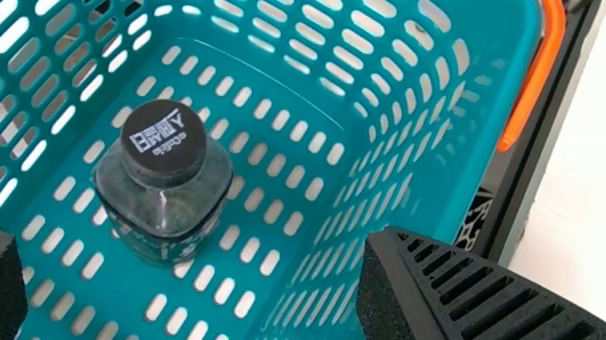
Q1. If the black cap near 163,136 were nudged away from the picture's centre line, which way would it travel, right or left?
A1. Left.

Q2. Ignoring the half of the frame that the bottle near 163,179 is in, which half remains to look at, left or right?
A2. Right.

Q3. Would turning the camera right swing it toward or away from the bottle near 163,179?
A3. Away from.

